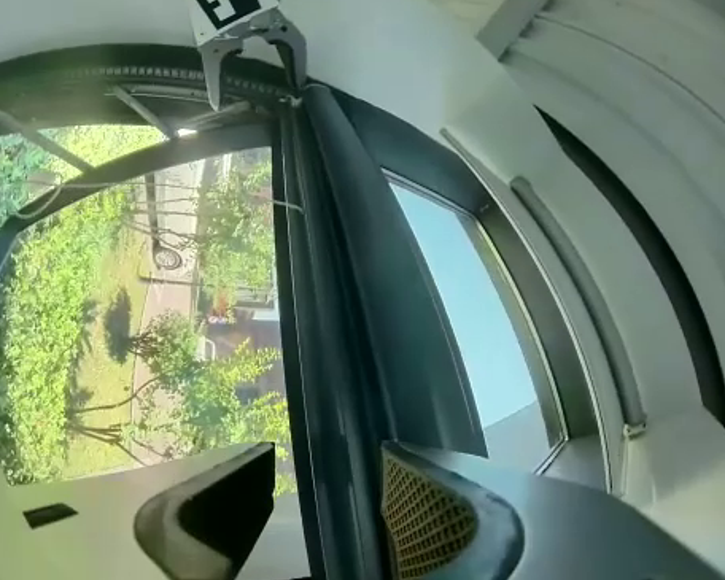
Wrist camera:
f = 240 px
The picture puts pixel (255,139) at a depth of 41.6 centimeters.
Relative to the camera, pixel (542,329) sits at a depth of 61.5 centimeters.
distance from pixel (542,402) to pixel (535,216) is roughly 53.0 centimeters
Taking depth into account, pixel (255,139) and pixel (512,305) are 80.1 centimeters apart.
